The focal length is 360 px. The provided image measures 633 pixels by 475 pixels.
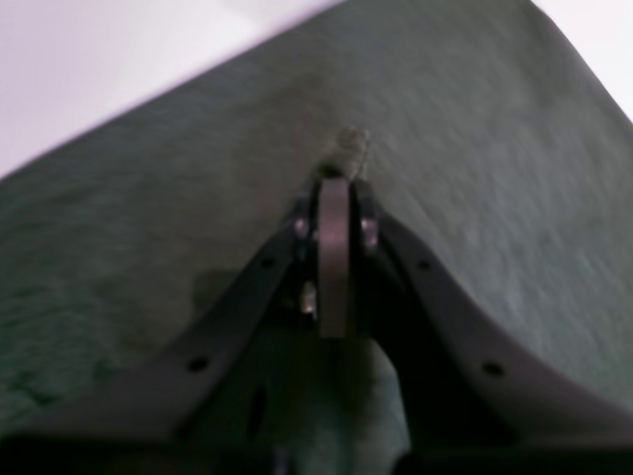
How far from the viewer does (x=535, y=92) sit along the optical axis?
237 millimetres

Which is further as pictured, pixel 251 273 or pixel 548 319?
pixel 548 319

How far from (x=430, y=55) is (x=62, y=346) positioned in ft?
0.98

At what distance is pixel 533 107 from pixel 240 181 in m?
0.20

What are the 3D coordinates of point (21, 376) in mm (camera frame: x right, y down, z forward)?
(-171, 81, 221)

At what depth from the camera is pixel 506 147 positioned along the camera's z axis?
9.09 inches

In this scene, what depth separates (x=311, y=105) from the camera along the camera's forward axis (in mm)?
245

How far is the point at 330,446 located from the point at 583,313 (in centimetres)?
16.9

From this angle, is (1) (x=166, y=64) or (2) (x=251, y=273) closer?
(2) (x=251, y=273)

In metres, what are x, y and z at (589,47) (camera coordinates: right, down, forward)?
(0.194, -0.136, 0.242)

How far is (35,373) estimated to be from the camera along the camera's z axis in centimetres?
22.0

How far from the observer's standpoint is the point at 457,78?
243 mm

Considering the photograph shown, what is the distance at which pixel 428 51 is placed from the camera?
248 millimetres

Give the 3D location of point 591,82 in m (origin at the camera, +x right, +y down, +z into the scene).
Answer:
(0.191, -0.108, 0.236)

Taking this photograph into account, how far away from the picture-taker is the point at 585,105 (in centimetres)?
23.3

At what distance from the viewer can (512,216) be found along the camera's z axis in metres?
0.22

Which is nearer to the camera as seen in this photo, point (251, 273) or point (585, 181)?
point (251, 273)

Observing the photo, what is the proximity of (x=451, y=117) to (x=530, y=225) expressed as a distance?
0.288 ft

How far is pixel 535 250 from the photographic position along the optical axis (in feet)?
0.71

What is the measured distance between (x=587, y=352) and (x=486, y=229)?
0.09 meters

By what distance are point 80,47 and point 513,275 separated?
0.33m
